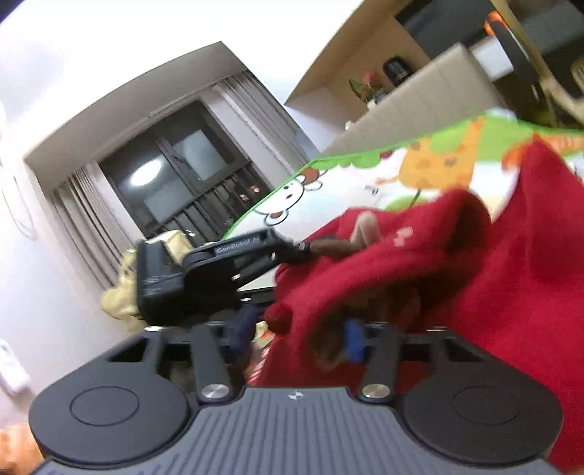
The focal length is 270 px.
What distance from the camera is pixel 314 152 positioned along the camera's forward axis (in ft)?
8.529

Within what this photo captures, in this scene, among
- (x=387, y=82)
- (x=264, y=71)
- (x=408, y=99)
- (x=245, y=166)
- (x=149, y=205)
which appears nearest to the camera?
(x=408, y=99)

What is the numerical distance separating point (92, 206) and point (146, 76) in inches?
52.32

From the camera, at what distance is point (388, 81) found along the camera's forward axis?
1.636m

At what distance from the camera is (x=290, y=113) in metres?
2.117

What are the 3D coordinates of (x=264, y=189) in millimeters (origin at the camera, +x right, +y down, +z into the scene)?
(-334, -631, 2863)

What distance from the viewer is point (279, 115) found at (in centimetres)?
284.9

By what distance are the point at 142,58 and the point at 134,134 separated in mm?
949

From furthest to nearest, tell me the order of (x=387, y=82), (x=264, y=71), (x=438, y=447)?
(x=264, y=71) → (x=387, y=82) → (x=438, y=447)

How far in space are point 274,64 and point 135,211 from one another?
1.912 metres

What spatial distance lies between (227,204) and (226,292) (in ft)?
8.743

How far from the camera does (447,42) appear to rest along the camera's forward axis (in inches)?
41.87

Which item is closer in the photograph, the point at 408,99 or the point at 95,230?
the point at 408,99

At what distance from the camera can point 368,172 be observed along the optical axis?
2.484 feet

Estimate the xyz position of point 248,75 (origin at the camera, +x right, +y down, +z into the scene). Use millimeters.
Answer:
(-563, -2070, 2764)

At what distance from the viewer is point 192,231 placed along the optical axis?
8.576 feet

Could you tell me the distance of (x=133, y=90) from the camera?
1.716 meters

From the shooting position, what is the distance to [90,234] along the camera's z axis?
204.3 centimetres

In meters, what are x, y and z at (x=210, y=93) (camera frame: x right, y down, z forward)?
(-0.998, -1.802, 2.697)

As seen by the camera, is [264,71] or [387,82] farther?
[264,71]

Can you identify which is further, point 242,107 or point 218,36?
point 242,107

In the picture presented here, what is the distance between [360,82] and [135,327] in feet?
6.956

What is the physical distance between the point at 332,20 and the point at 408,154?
1.226 m
